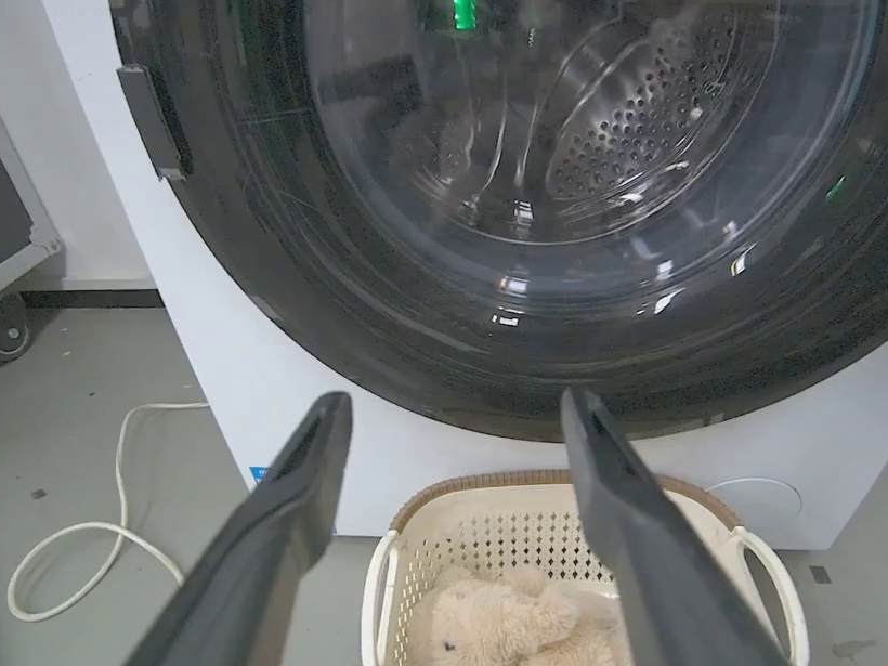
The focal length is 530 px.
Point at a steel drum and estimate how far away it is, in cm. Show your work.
Position in the image: (637, 151)
Opposite edges: (400, 122), (740, 122)
Apparent size = 740 − 400 = 340 px
Physical size ≈ 22.1 cm
Distance = focal length × physical size ÷ apparent size = 530 × 22.1 ÷ 340 = 34.5 cm
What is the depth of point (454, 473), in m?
0.495
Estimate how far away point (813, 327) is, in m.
0.321
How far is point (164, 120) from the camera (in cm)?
28.5
